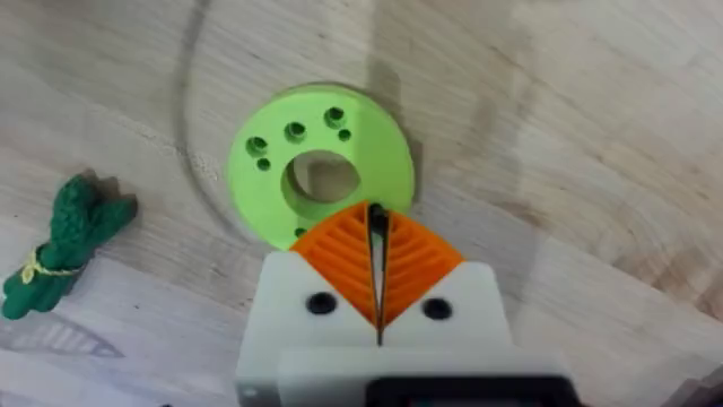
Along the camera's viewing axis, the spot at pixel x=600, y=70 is 19.0 cm out.
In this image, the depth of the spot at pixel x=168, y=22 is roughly 18.3 cm.
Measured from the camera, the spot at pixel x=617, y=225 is 22.7 cm away.
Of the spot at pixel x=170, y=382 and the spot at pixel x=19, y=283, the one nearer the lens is the spot at pixel x=19, y=283.
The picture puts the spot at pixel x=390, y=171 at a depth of 19.5 cm.
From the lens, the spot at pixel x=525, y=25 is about 18.2 cm away.
